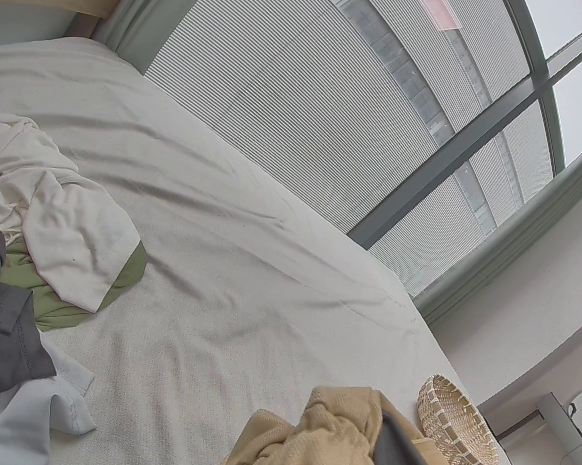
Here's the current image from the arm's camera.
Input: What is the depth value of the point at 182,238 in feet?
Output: 1.4 feet
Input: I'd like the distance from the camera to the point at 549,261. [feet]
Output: 4.2 feet
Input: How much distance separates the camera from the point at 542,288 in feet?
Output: 4.1 feet
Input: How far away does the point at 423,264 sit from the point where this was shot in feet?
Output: 5.2 feet
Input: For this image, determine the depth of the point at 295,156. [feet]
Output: 4.1 feet
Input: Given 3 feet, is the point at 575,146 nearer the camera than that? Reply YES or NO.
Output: NO
